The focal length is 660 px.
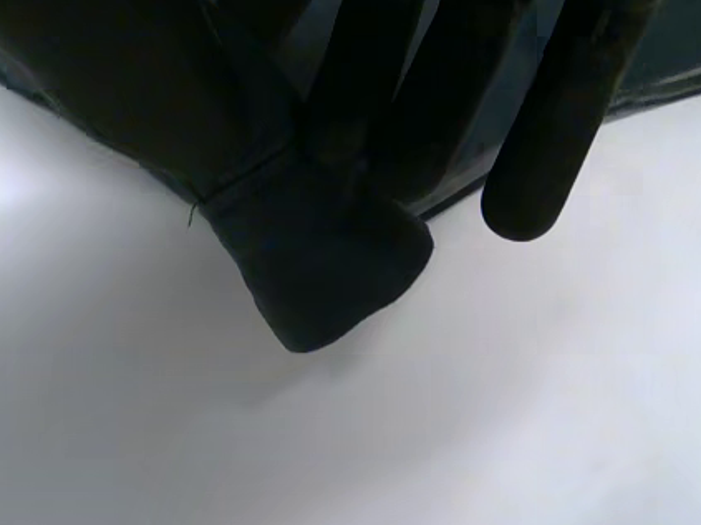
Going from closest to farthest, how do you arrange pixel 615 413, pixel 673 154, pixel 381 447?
pixel 381 447 → pixel 615 413 → pixel 673 154

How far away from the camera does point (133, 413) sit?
0.586 feet

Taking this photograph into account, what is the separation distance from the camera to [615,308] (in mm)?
275

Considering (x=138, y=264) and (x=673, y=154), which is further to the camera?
(x=673, y=154)

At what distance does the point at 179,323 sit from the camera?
191 mm

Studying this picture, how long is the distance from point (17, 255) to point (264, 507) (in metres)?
0.099

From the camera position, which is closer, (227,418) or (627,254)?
(227,418)

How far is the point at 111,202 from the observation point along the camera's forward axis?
7.54 inches

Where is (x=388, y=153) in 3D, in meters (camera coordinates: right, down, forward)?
(0.007, -0.022, 0.128)

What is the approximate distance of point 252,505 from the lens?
0.186 metres

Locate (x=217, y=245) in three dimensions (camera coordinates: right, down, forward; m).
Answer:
(-0.041, -0.005, 0.203)

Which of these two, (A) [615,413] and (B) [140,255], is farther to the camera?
(A) [615,413]

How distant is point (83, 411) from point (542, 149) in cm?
13.3

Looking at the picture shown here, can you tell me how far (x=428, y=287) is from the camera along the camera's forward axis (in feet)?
0.773

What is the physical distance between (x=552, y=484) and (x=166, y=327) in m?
0.144

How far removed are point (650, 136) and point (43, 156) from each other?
275 mm

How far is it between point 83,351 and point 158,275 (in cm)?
3.0

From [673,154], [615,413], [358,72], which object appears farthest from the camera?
[673,154]

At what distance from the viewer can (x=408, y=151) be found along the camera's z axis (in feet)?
0.417

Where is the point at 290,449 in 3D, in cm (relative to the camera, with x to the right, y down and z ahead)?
(-1.8, 5.5, 19.6)

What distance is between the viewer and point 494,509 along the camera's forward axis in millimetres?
221

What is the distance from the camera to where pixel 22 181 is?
7.17 inches

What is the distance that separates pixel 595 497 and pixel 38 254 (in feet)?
0.670
